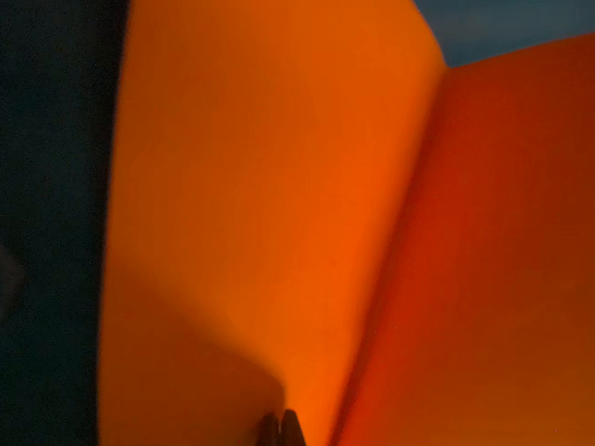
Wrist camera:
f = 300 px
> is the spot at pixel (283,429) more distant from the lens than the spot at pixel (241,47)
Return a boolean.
True
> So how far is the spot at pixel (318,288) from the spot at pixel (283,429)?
1.4 in.
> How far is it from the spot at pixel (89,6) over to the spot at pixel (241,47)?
1.0 in.
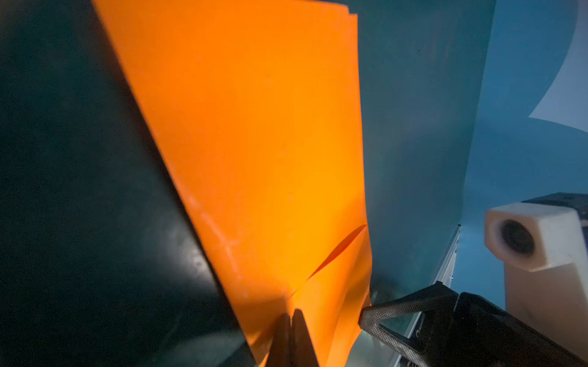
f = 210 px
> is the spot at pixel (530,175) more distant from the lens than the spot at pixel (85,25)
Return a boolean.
True
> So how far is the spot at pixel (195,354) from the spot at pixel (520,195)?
24.7 in.
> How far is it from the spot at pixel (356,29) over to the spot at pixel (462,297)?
8.3 in.
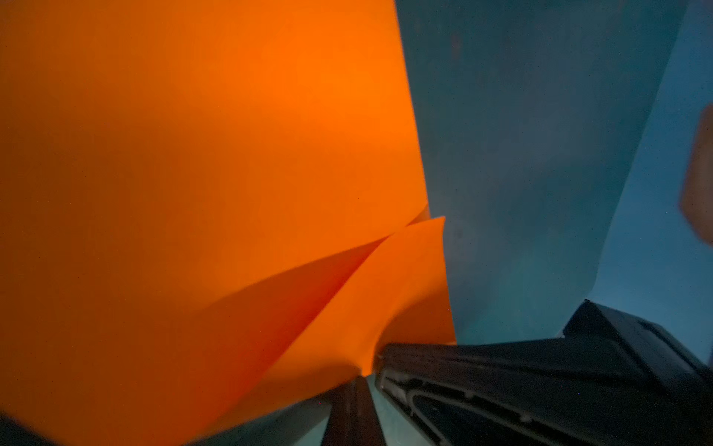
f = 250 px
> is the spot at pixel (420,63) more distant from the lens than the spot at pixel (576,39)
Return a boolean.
False
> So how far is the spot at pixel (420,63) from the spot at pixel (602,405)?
4.0 in.
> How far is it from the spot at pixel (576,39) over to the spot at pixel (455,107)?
4.4 in.
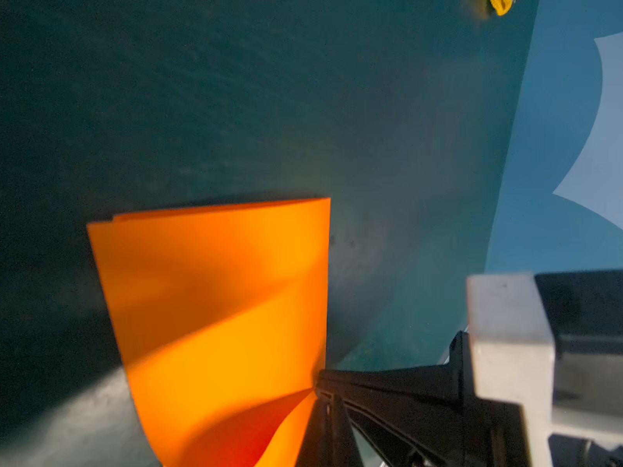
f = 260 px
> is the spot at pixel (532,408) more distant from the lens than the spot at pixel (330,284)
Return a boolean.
False
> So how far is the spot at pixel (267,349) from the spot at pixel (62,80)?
4.4 in.
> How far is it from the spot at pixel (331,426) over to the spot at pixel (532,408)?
2.3 in.
